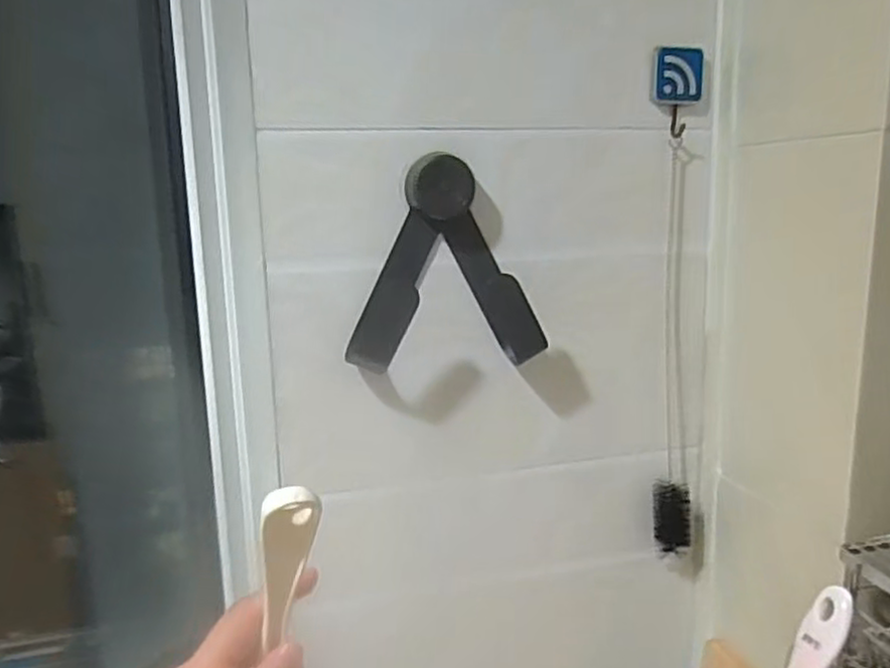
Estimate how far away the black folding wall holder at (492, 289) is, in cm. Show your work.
Endpoints: (458, 158), (347, 362)
Actual size ≈ 19.0 cm
Apparent size = √((458 - 347)² + (362 - 158)²) = 232 px
Focal length ≈ 700 px
Distance = focal length × actual size / apparent size = 700 × 19.0 / 232 = 57.3 cm
